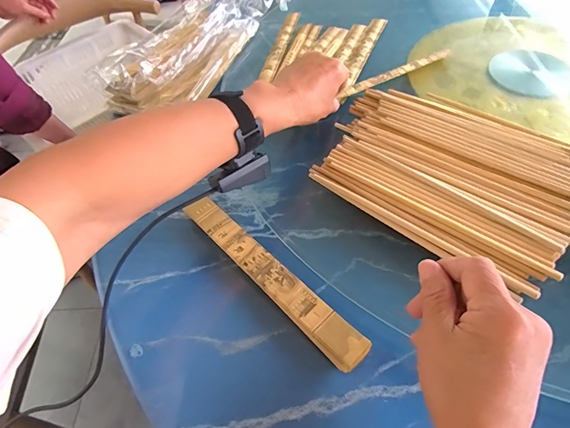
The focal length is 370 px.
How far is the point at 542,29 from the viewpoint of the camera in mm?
664

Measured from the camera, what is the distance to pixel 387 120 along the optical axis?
1.620ft

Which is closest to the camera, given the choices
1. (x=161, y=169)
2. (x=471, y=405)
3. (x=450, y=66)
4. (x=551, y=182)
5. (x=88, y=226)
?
(x=471, y=405)

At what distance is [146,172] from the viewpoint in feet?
1.026

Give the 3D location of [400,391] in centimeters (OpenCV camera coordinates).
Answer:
(10.7, 16.4, 34.4)

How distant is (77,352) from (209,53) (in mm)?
931

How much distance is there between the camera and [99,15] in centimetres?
103.7

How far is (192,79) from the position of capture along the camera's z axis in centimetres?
64.3

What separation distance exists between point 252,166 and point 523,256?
29.5cm

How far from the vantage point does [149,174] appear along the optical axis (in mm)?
315

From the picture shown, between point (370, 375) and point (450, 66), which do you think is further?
point (450, 66)

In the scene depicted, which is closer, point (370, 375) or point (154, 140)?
point (154, 140)

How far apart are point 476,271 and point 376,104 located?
1.070 ft

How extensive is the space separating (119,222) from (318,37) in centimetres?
51.0

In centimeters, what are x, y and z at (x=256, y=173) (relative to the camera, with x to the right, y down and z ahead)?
(-3.3, -4.7, 42.9)

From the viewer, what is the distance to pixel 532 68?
591 mm

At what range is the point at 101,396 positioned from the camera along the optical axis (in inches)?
39.92

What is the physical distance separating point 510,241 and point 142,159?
36.6 centimetres

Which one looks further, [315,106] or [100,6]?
[100,6]

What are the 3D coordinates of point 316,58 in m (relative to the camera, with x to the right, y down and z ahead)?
(0.038, -0.189, 0.454)

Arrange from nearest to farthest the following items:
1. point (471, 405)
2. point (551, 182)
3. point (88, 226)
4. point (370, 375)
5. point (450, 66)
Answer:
point (471, 405) → point (88, 226) → point (370, 375) → point (551, 182) → point (450, 66)

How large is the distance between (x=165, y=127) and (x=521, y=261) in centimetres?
36.5

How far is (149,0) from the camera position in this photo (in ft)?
3.373
